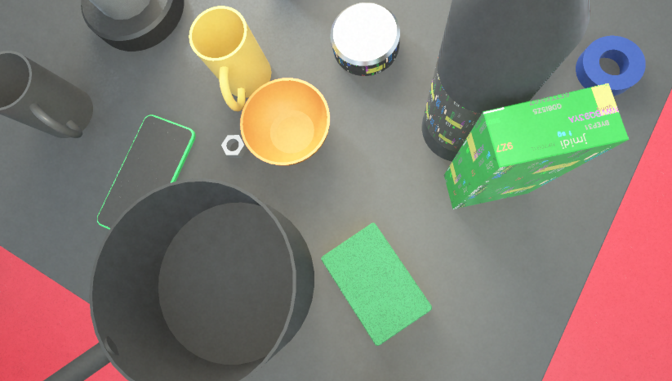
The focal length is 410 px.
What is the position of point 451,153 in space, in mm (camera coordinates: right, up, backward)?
(130, 42, -463)

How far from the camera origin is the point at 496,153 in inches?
11.20

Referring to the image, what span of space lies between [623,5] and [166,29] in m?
0.58

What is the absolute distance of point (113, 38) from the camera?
0.54m

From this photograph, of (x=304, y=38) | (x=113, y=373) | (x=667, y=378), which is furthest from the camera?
(x=113, y=373)

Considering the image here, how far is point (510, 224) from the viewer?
1.542 ft

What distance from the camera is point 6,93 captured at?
1.674 feet

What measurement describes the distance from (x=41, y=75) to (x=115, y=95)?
3.64 inches

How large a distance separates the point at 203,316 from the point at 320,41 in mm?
373

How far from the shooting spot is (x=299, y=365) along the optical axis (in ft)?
1.54

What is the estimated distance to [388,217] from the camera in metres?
0.49

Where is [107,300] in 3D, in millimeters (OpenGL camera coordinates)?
(-226, -109, -411)

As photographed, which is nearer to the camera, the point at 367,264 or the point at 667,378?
the point at 367,264

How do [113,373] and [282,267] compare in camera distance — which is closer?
[282,267]

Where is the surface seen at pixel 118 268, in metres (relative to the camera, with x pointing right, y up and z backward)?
(-0.225, -0.081, -0.430)

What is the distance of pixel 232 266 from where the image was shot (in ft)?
1.62

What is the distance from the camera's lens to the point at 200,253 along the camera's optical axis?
19.79 inches

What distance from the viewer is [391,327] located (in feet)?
1.44

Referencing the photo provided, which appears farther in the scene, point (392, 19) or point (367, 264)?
point (392, 19)

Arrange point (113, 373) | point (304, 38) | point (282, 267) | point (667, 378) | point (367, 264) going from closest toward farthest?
point (367, 264) < point (282, 267) < point (304, 38) < point (667, 378) < point (113, 373)

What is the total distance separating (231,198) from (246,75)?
0.14m

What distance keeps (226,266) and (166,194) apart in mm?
122

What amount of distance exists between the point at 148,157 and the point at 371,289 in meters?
0.33
